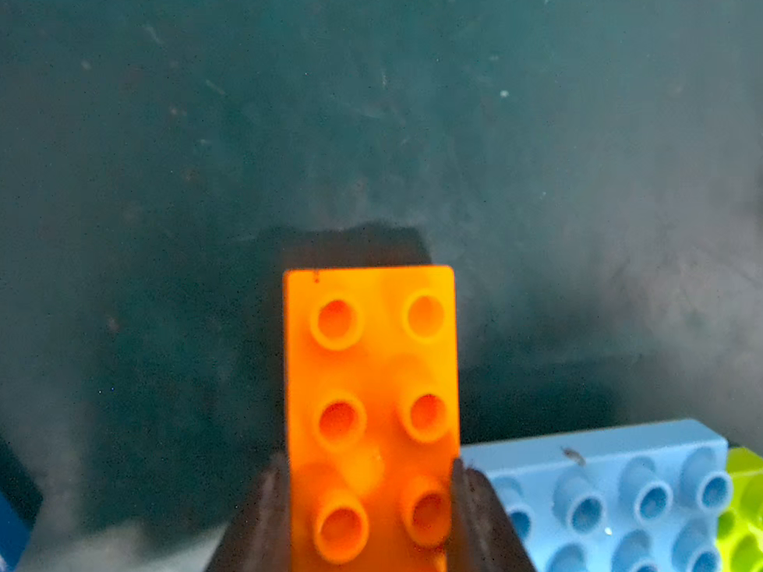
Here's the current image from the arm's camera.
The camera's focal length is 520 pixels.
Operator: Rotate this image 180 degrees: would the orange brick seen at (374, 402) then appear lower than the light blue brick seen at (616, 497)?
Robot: yes
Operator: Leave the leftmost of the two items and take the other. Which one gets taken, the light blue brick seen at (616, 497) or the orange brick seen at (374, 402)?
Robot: the light blue brick
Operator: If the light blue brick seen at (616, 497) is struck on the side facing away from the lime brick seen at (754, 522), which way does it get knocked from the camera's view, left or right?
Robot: right
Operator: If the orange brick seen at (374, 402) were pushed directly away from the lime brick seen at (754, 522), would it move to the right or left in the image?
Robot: left
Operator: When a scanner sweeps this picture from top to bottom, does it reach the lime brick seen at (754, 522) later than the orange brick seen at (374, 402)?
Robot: yes
